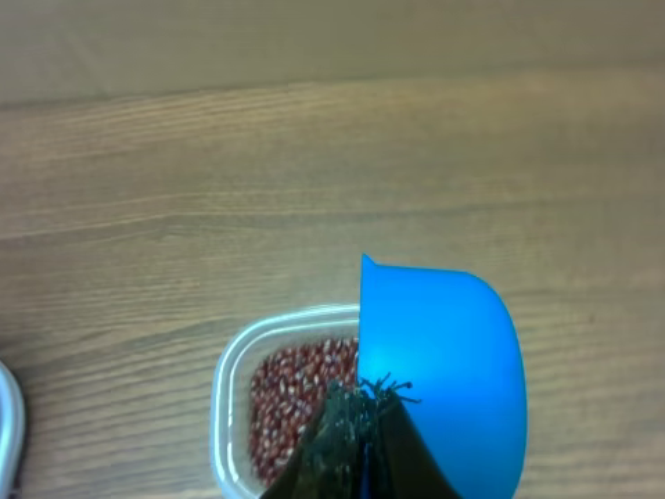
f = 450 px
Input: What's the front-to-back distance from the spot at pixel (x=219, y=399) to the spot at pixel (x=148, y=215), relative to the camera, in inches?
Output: The gap is 5.9 inches.
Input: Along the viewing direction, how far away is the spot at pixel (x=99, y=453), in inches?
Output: Looks like 12.9 inches.
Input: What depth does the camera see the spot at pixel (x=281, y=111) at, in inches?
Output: Depth: 18.2 inches.
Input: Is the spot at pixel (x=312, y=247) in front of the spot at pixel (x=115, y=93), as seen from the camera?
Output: Yes
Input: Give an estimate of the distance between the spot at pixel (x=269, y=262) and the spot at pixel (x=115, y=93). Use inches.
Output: 10.4 inches or so.
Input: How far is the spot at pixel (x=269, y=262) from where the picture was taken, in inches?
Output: I'd estimate 15.2 inches.
